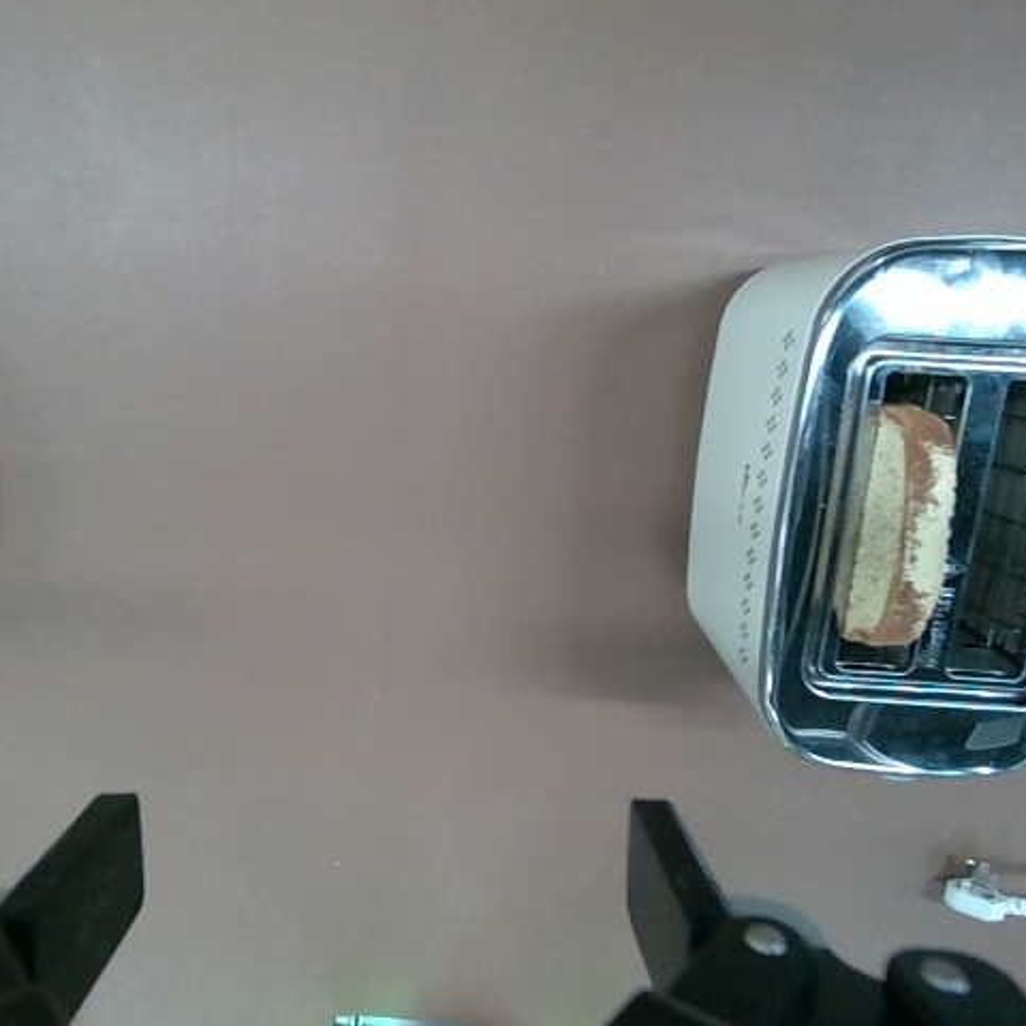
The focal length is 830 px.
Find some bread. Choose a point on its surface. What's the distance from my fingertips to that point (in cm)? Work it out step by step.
Where the fingertips would meet: at (393, 817), depth: about 16.4 cm
Bread: at (896, 539), depth: about 35.0 cm
Forward = object depth - fingertip depth = 35.0 - 16.4 = 18.6 cm
Right of the fingertips: about 20.2 cm
Down from the fingertips: about -5.0 cm
Straight-line distance = sqrt(forward^2 + right^2 + down^2) = sqrt(18.6^2 + 20.2^2 + (-5.0)^2) = 27.9 cm
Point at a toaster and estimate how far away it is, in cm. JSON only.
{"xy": [986, 332], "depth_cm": 34.6}
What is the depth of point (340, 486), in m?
0.56
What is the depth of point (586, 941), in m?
0.64
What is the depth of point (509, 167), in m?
0.51
